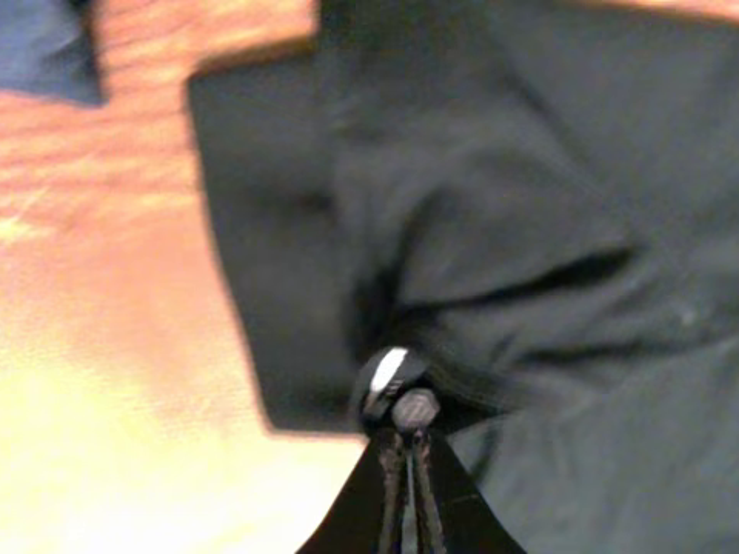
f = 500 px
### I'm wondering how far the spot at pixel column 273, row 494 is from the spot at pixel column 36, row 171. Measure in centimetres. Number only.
20.3

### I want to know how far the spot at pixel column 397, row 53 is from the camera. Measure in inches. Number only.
8.1

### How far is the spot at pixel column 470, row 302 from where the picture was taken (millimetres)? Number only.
238

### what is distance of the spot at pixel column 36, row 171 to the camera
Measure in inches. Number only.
9.4

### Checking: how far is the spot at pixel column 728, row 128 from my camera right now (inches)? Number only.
7.8

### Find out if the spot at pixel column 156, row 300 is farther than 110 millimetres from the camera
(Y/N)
Y

